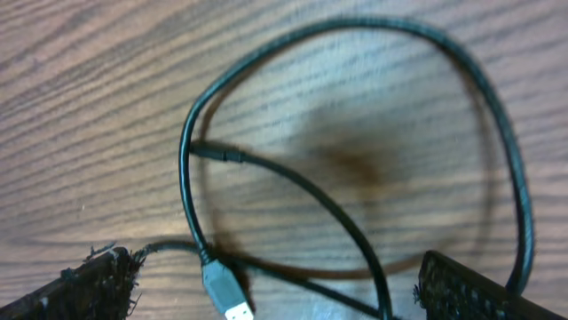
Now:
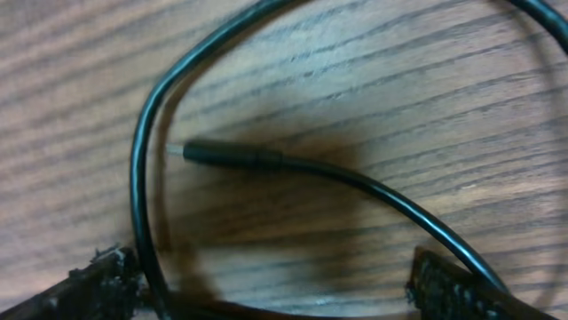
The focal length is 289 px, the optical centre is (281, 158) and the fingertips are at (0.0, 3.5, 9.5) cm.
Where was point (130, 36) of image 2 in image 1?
[183, 70]
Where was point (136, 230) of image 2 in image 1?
[183, 199]
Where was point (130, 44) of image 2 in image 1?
[183, 75]
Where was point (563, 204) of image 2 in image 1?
[487, 192]
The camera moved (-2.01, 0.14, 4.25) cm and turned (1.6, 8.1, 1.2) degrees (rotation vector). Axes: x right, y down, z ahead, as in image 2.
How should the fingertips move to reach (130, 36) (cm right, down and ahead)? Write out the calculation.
In image 1: (183, 70)
Lens distortion: small
With the camera's turn undone = (183, 70) rotated by (-1.6, -8.1, -1.2) degrees = (134, 76)
Disparity in y = 76 - 36 = 40 px
Pixels from centre = 76 - 158 = -82 px
Depth = (focal length * move down - pixels from centre * move ahead) / disparity = (289 * 0.14 - (-82) * 4.25) / 40 = (40.46 - (-348.5)) / 40 = 388.96 / 40 = 9.7 cm
Right of the camera = (x - centre x) * depth / focal length = (130 - 281) * 9.7 / 289 = -5.1 cm
Down from the camera = (y - centre y) * depth / focal length = (36 - 158) * 9.7 / 289 = -4.1 cm
From the fingertips = (right, down, depth) - fingertips = (-5.1, -4.1, 9.7) - (0.0, 3.5, 9.5) = (-5.1, -7.6, 0.2) cm
Would the fingertips close on that exact spot? no
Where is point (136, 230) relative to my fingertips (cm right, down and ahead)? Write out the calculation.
In image 1: (183, 199)
Lens distortion: small, but there's too little parallax to triangulate reliably
Estimated depth ~ 9.7 cm
Right of the camera = (x - centre x) * depth / focal length = (136 - 281) * 9.7 / 289 = -4.9 cm
Down from the camera = (y - centre y) * depth / focal length = (230 - 158) * 9.7 / 289 = 2.4 cm
From the fingertips = (right, down, depth) - fingertips = (-4.9, 2.4, 9.7) - (0.0, 3.5, 9.5) = (-4.9, -1.1, 0.2) cm
Would the fingertips close on that exact spot? maybe
